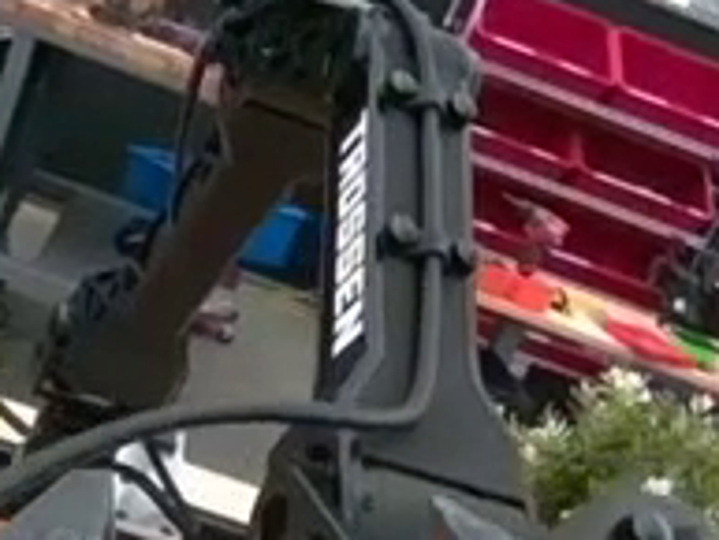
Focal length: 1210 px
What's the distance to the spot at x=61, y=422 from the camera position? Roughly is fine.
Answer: 714 mm
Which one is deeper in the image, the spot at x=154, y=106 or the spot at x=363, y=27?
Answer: the spot at x=154, y=106
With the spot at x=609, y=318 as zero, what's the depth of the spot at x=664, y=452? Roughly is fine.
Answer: -2816 mm
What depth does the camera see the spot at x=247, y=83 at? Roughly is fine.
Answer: 483 mm
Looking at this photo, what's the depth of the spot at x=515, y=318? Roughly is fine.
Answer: 3130 mm
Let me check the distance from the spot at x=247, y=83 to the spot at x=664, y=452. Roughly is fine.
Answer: 296 mm
